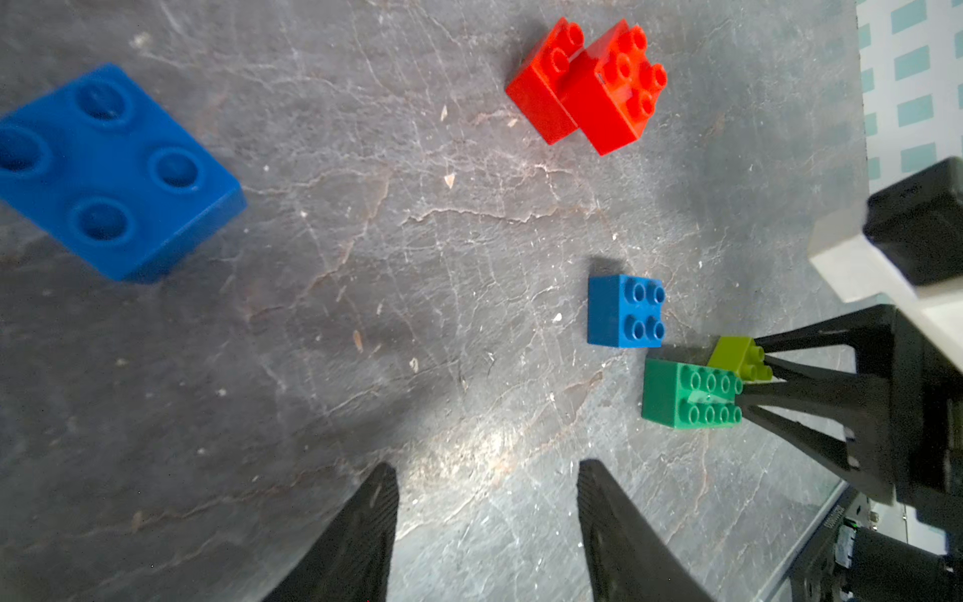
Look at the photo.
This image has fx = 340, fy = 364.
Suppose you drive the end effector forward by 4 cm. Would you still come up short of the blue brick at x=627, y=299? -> yes
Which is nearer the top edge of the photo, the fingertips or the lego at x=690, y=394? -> the lego at x=690, y=394
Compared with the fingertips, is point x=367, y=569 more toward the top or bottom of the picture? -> bottom
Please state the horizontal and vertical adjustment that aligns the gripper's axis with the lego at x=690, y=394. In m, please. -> right by 0.111 m, down by 0.038 m
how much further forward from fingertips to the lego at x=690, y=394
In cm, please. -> about 7.6 cm
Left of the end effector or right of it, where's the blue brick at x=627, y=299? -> right
